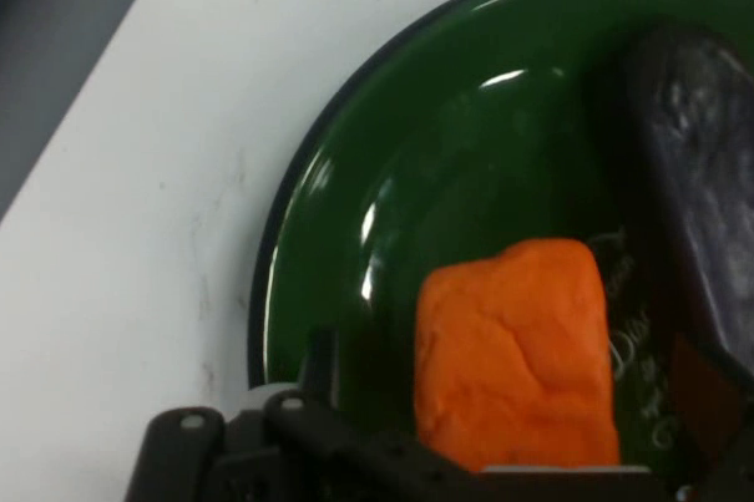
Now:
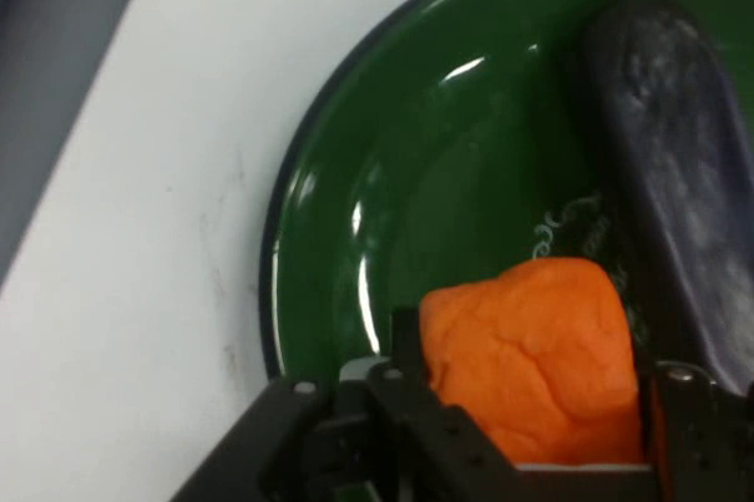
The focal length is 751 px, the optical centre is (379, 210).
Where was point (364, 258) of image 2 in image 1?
[367, 279]
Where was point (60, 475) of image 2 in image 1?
[9, 488]
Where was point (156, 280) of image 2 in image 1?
[137, 283]
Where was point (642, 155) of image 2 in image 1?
[680, 188]
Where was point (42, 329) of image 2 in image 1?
[8, 326]
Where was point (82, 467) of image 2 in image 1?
[35, 482]
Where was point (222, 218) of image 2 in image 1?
[216, 222]
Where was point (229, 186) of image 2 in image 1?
[227, 188]
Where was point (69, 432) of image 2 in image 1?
[24, 442]
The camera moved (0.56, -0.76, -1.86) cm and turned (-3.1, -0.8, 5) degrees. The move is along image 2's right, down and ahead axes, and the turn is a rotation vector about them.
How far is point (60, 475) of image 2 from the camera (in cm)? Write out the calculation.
Match in image 1: (9, 488)
Lens distortion: small
Without the rotation = (9, 488) rotated by (3.1, 0.8, -5) degrees = (52, 471)
Shift in x = 52 - 60 = -8 px, too small to triangulate
Estimated depth ≈ 25.6 cm
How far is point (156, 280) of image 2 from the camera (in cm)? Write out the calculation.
Match in image 1: (137, 283)
Lens distortion: small
Without the rotation = (137, 283) rotated by (3.1, 0.8, -5) degrees = (155, 262)
Shift in y = 262 - 280 = -18 px
Pixels from centre = 262 - 210 = 52 px
Depth = (focal length * move down - pixels from centre * move ahead) / shift = (751 * (-0.76) - 52 * (-1.86)) / (-18) = (-570.76 - (-96.72)) / (-18) = -474.04 / (-18) = 26.3 cm
